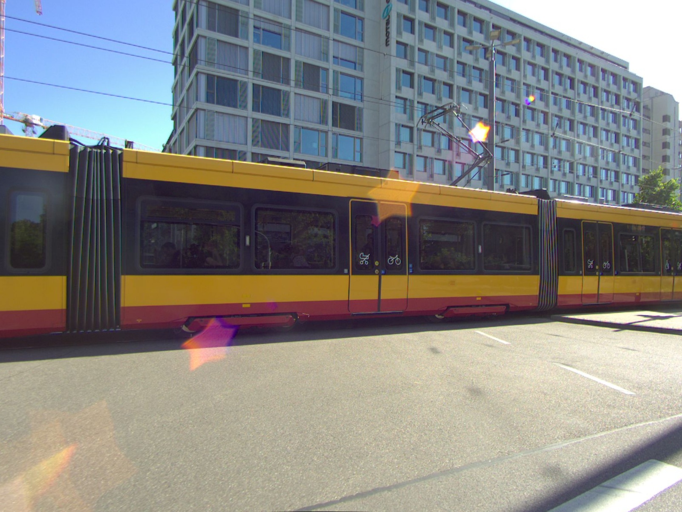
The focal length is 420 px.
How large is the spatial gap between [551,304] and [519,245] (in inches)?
79.3

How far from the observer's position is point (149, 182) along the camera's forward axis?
728 cm

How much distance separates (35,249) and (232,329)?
354 cm

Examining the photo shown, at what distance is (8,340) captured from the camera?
7.10 metres

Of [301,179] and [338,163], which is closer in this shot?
[301,179]

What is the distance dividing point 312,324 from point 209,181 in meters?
3.72

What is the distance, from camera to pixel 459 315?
11.5 meters

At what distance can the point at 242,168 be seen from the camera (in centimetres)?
798

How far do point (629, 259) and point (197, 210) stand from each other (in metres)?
13.7

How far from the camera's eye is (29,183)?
21.1ft

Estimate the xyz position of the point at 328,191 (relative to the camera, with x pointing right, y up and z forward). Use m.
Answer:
(-0.26, 1.30, 8.85)

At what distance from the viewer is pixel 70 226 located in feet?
21.6

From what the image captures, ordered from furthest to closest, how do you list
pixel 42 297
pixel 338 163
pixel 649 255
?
pixel 649 255 → pixel 338 163 → pixel 42 297

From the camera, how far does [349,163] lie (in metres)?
9.55

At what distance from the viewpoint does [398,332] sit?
8.59 metres

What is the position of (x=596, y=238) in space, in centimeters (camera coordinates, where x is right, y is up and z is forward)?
(773, 50, 1310)

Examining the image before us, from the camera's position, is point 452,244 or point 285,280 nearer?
point 285,280

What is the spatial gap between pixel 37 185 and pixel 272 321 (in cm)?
514

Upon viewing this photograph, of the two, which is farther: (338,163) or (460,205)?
(460,205)

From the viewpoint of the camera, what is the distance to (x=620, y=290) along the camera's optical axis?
13735 mm

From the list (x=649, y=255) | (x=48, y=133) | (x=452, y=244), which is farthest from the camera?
(x=649, y=255)

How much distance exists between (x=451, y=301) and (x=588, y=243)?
5814mm

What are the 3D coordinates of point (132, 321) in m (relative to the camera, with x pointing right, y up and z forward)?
(-3.64, -1.10, 7.15)
